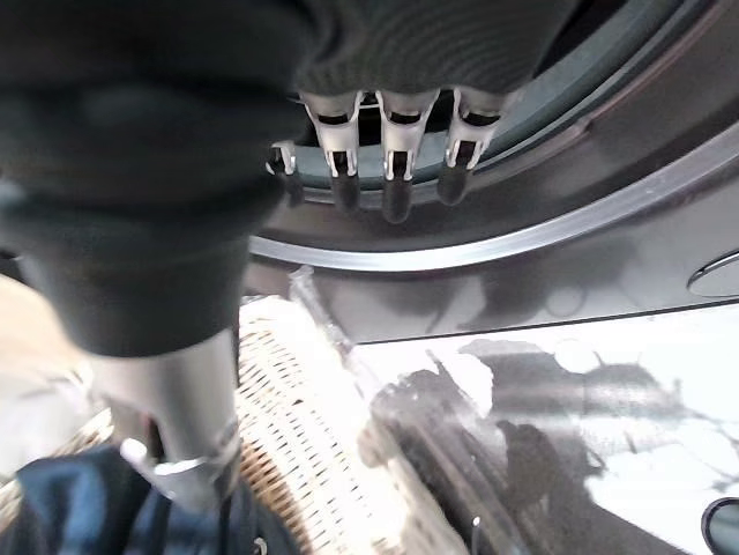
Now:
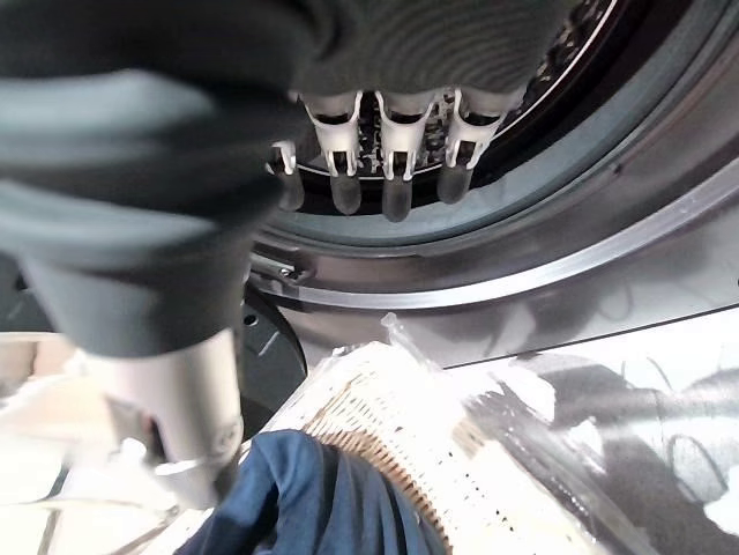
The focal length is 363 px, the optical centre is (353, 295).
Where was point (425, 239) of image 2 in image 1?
[368, 185]
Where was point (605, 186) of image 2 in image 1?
[573, 147]
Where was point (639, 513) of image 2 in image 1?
[550, 505]
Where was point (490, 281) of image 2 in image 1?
[436, 248]
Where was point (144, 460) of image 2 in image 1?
on the gripper
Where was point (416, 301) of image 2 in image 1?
[354, 259]
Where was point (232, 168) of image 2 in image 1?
on the gripper
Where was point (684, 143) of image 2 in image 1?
[666, 107]
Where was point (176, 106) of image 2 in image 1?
on the gripper
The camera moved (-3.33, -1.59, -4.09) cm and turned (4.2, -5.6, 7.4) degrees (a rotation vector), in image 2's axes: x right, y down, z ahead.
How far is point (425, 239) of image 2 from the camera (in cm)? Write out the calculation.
Same point in image 1: (368, 185)
Lens distortion: small
Corrected for the turn = (368, 185) rotated by (-4.2, 5.6, -7.4) degrees = (391, 210)
Shift in x = 391 - 425 = -34 px
Pixels from centre = 391 - 353 = 38 px
Depth = (focal length · move right - pixels from centre · move ahead) / shift = (363 · (-3.33) - 38 · (-4.09)) / (-34) = (-1208.79 - (-155.42)) / (-34) = -1053.37 / (-34) = 31.0 cm
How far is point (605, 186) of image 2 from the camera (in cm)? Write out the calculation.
Same point in image 1: (573, 147)
Lens distortion: small
Corrected for the turn = (573, 147) rotated by (-4.2, 5.6, -7.4) degrees = (596, 139)
Shift in y = 139 - 186 = -47 px
Pixels from centre = 139 - 295 = -156 px
Depth = (focal length · move down - pixels from centre · move ahead) / shift = (363 · (-1.59) - (-156) · (-4.09)) / (-47) = (-577.17 - 638.04) / (-47) = -1215.21 / (-47) = 25.9 cm
